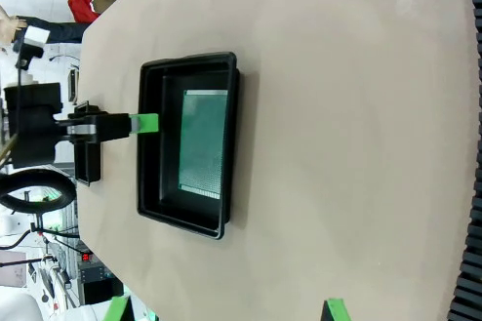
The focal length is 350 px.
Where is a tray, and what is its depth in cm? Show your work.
Location: (184, 167)
Edges: (181, 227), (190, 57)
Span in pixels = √((190 - 181)² + (227 - 57)²) = 170 px
Actual span ≈ 19.6 cm
Distance = focal length × actual span / span in pixels = 350 × 19.6 / 170 = 40.4 cm
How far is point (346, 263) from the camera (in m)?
0.265
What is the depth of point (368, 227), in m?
0.247
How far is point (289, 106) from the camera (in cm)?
30.0
